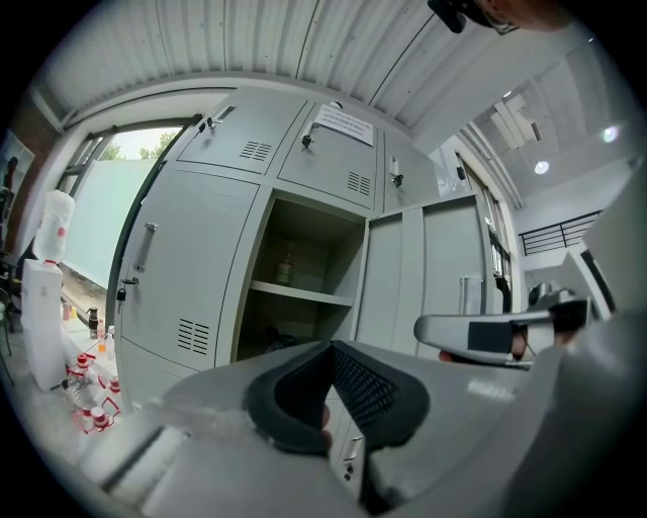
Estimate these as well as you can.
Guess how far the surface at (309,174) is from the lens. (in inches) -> 13.9 in
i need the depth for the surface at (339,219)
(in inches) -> 16.9 in
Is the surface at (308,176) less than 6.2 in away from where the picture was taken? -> no
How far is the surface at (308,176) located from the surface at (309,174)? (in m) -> 0.007 m
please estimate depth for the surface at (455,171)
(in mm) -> 1432 mm
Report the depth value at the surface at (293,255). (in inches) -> 27.2 in
